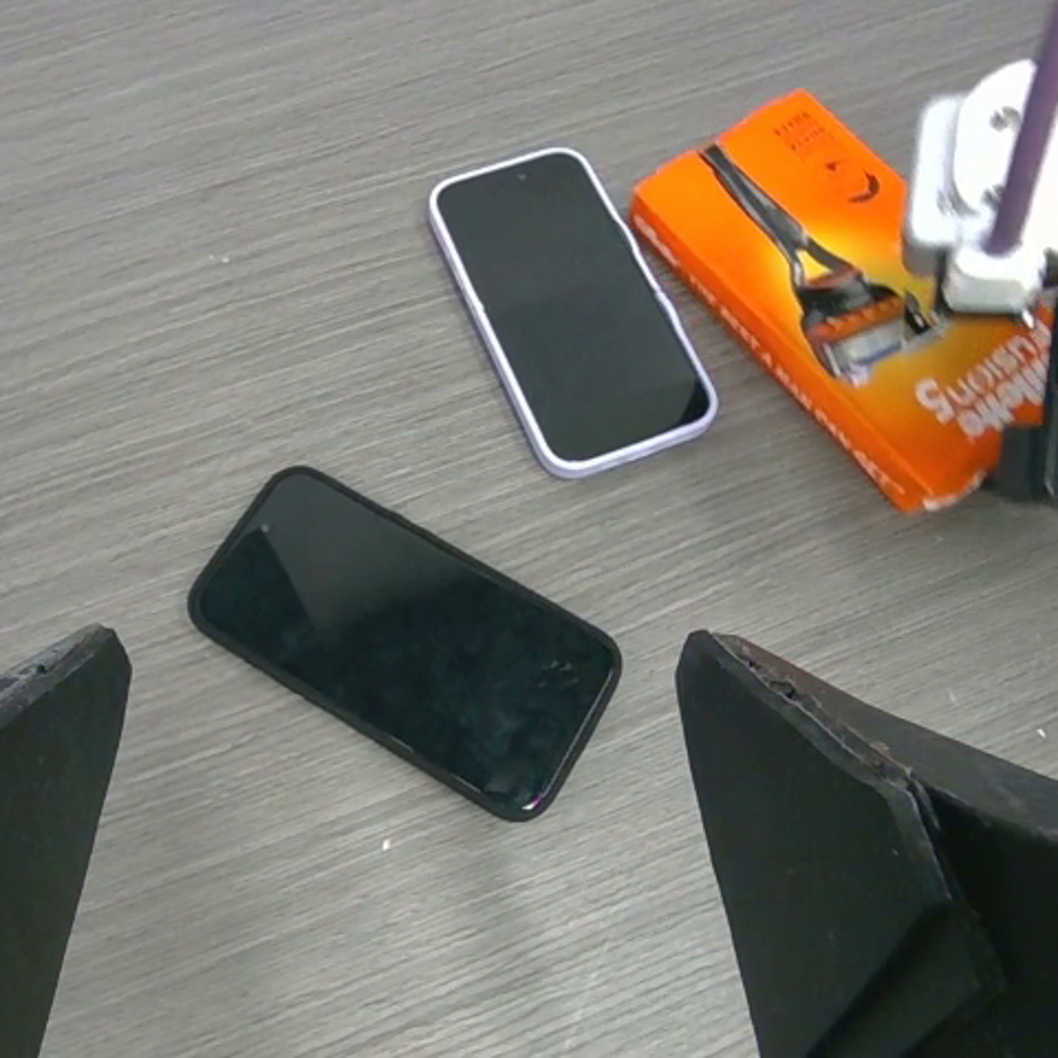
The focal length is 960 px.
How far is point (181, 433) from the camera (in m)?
0.388
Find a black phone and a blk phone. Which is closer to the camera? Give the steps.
Black phone: pixel (450, 662), depth: about 34.2 cm
Blk phone: pixel (607, 380), depth: about 38.4 cm
Depths: 34.2 < 38.4
Closer to the camera: black phone
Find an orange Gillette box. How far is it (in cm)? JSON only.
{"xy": [768, 214], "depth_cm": 40.0}
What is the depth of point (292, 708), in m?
0.346
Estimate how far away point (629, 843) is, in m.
0.328
